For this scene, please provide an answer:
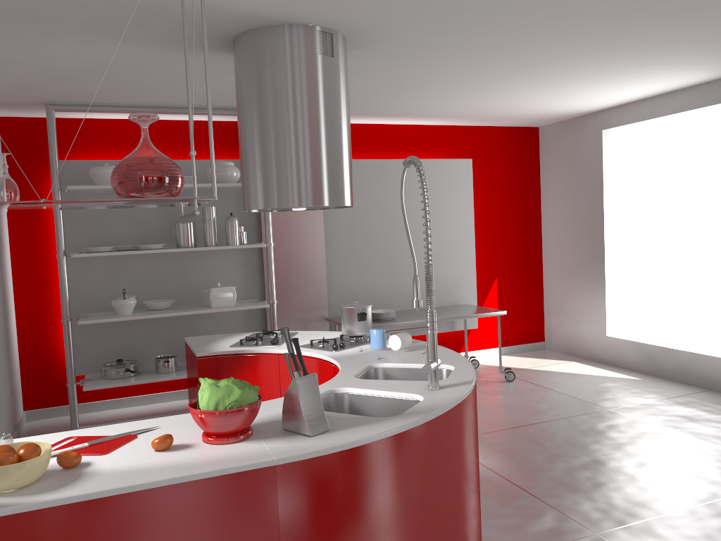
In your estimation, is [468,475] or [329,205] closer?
[468,475]

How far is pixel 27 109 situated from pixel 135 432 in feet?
13.1

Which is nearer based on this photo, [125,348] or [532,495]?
[532,495]

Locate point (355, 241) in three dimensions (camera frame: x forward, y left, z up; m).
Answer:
(6.13, 0.05, 0.28)

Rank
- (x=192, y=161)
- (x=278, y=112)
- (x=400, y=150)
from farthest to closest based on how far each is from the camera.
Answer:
(x=400, y=150)
(x=278, y=112)
(x=192, y=161)

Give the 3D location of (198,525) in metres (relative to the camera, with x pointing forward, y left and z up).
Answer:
(1.70, 0.44, -0.70)

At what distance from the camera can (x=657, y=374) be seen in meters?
5.87

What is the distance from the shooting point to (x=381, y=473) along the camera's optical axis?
1.96m

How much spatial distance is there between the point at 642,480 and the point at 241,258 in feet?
12.1

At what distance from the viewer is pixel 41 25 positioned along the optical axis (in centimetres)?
309

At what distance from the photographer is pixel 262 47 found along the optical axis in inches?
129

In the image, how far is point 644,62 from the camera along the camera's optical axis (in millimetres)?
4420

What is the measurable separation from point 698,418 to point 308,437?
3849 millimetres

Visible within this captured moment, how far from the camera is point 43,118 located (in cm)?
535

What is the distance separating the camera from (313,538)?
1834 mm

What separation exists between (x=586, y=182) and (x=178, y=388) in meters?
4.62

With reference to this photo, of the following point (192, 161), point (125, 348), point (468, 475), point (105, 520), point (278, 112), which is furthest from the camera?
point (125, 348)

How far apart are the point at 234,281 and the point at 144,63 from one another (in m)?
2.33

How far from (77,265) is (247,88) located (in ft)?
8.95

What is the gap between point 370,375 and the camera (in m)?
2.94

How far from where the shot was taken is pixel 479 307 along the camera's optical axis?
6.24m

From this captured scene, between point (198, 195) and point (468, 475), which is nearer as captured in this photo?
point (468, 475)

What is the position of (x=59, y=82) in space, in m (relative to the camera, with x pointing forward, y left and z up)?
(4.20, 2.02, 1.27)
